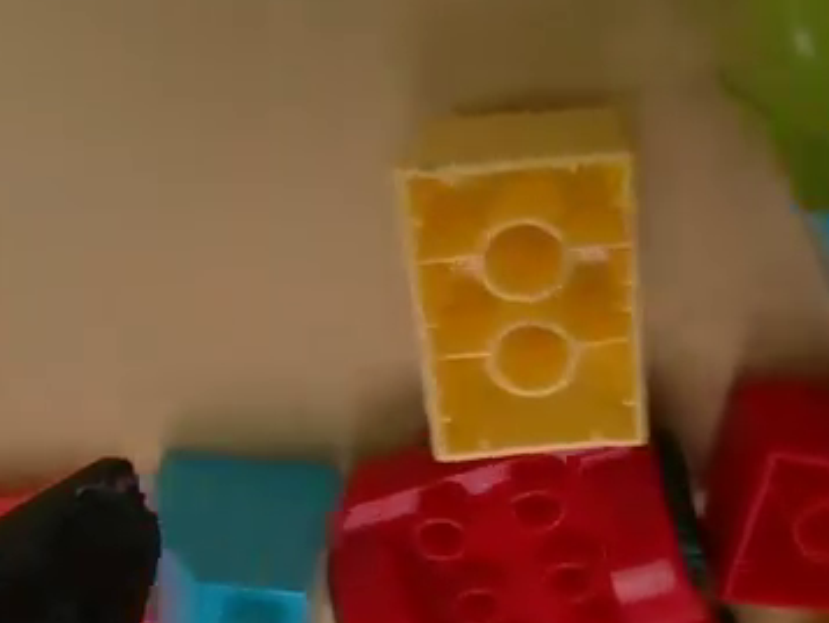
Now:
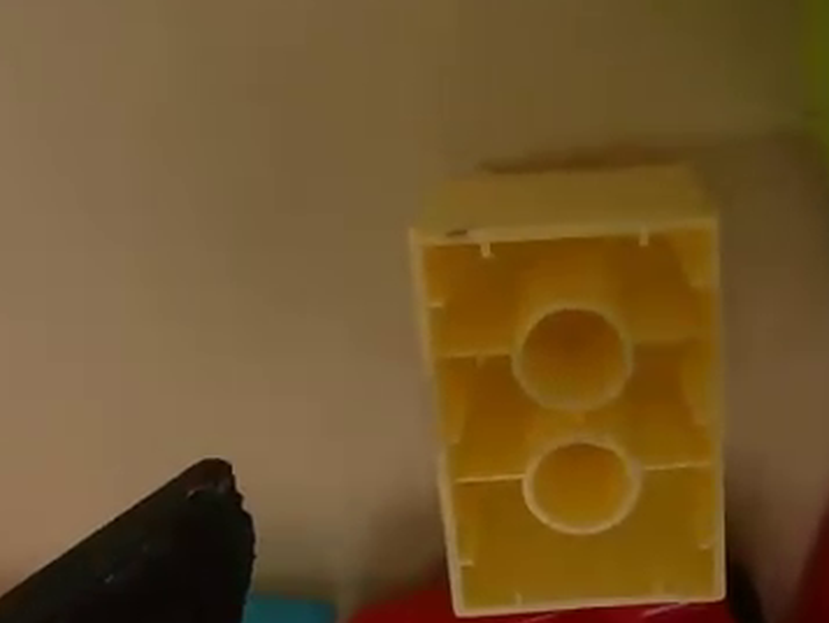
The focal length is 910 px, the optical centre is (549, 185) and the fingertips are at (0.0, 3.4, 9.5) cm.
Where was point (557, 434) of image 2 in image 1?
[513, 320]
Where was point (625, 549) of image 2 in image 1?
[568, 407]
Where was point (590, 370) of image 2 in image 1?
[538, 271]
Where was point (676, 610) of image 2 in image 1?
[609, 455]
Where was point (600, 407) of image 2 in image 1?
[545, 299]
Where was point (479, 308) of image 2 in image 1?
[450, 224]
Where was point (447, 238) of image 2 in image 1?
[421, 172]
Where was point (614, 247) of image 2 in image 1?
[552, 176]
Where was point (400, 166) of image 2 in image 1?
[385, 111]
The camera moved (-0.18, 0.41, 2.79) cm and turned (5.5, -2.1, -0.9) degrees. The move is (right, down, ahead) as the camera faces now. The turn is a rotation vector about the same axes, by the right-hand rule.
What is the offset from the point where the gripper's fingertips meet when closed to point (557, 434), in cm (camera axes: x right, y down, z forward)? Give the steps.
Match in image 1: (513, 320)
Lens distortion: small
Corrected for the turn = (513, 320) rotated by (-5.5, 2.1, 0.9) degrees = (543, 410)
Shift in y = 410 - 434 = -24 px
Pixels from centre = 410 - 185 = 225 px
Depth = (focal length × move down - pixels from centre × move ahead) / shift = (910 × 0.41 - 225 × 2.79) / (-24) = (373.1 - 627.75) / (-24) = -254.65 / (-24) = 10.6 cm
Right of the camera = (x - centre x) × depth / focal length = (557 - 549) × 10.6 / 910 = 0.1 cm
Down from the camera = (y - centre y) × depth / focal length = (434 - 185) × 10.6 / 910 = 2.9 cm
From the fingertips = (right, down, depth) - fingertips = (0.1, 2.9, 10.6) - (0.0, 3.4, 9.5) = (0.1, -0.5, 1.1) cm
Between the fingers? maybe
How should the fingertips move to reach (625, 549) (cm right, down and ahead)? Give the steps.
Match in image 1: (568, 407)
Lens distortion: small
Corrected for the turn = (568, 407) rotated by (-5.5, 2.1, 0.9) degrees = (598, 503)
Shift in y = 503 - 549 = -46 px
Pixels from centre = 503 - 185 = 318 px
Depth = (focal length × move down - pixels from centre × move ahead) / shift = (910 × 0.41 - 318 × 2.79) / (-46) = (373.1 - 887.22) / (-46) = -514.12 / (-46) = 11.2 cm
Right of the camera = (x - centre x) × depth / focal length = (625 - 549) × 11.2 / 910 = 0.9 cm
Down from the camera = (y - centre y) × depth / focal length = (549 - 185) × 11.2 / 910 = 4.5 cm
From the fingertips = (right, down, depth) - fingertips = (0.9, 4.5, 11.2) - (0.0, 3.4, 9.5) = (0.9, 1.1, 1.7) cm
Between the fingers? maybe
